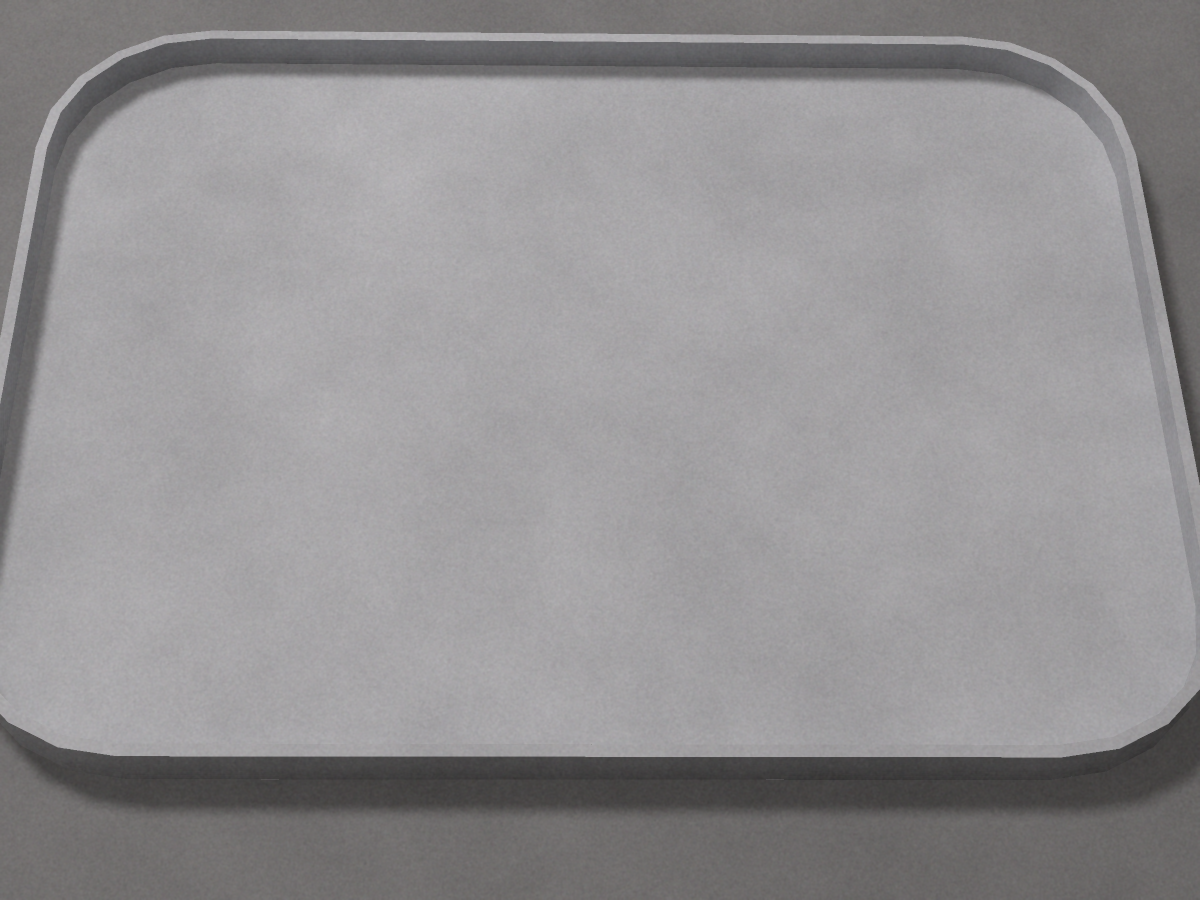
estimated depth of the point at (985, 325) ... 0.509 meters
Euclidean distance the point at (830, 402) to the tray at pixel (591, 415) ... 0.059 meters
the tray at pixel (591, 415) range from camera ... 0.492 meters
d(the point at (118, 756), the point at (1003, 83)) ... 0.298 meters
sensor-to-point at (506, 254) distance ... 0.518 meters
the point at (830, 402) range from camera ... 0.496 meters
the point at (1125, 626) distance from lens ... 0.464 meters
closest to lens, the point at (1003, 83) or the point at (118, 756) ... the point at (118, 756)
